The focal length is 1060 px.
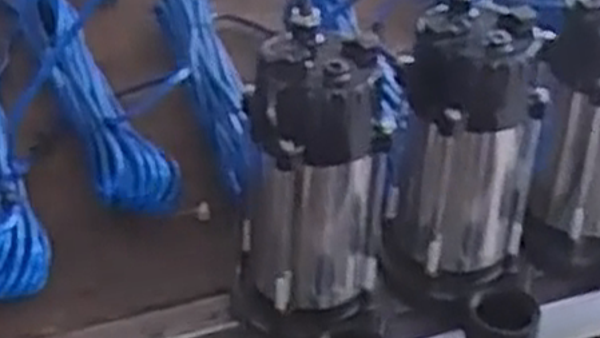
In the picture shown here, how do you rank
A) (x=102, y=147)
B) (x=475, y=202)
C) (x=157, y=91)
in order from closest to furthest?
(x=475, y=202) → (x=102, y=147) → (x=157, y=91)

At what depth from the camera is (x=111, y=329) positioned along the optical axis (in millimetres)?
819

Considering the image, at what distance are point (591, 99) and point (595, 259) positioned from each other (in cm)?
15.4

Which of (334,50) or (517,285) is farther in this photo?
(517,285)

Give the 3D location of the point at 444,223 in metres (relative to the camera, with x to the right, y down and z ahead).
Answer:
(0.112, 0.042, 0.836)

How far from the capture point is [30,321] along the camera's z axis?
83.9 cm

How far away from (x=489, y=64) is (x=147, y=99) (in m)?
0.42

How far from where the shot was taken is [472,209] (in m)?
0.83

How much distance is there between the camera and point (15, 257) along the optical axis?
84.8 cm

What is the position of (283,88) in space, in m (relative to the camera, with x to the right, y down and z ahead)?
(-0.011, -0.054, 0.718)

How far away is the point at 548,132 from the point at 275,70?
0.22 m

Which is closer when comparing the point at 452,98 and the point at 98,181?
the point at 452,98

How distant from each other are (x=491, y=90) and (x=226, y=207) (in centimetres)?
28.9

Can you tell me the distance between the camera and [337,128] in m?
0.69

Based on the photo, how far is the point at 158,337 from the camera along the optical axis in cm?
81.8

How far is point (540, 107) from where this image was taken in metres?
0.77

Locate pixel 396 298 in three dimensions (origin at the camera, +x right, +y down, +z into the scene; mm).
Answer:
(76, 103, 857)

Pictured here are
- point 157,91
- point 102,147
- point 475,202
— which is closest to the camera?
point 475,202

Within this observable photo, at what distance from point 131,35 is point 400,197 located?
478mm

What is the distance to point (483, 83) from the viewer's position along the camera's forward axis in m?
0.74

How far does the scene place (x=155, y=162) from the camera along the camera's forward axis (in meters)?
0.92

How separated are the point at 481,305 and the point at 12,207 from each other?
0.38 m

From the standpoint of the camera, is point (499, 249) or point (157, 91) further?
point (157, 91)
